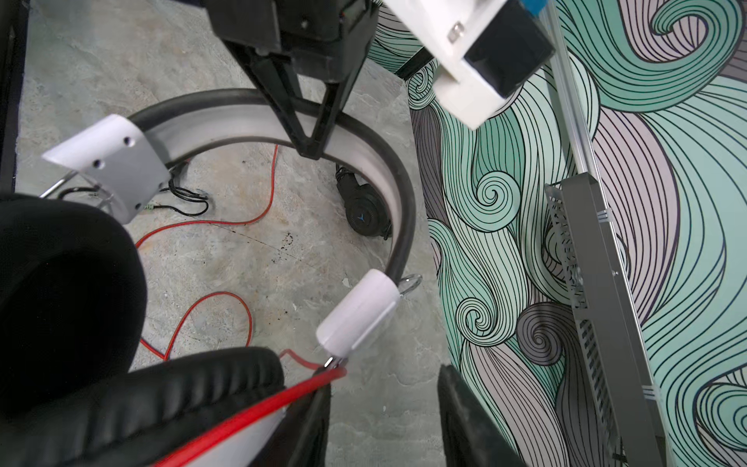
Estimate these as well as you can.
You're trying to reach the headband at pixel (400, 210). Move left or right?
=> Right
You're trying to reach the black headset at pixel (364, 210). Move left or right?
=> Left
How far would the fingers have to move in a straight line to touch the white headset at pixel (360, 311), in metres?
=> 0.024 metres
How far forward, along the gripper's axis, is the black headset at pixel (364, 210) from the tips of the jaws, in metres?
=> 0.407 metres
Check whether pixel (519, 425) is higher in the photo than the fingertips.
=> No
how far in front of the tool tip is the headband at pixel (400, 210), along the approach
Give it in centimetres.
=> 7.1 centimetres
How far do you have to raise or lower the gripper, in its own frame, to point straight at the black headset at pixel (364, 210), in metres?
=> Down by 0.110 metres
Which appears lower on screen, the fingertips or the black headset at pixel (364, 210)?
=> The fingertips
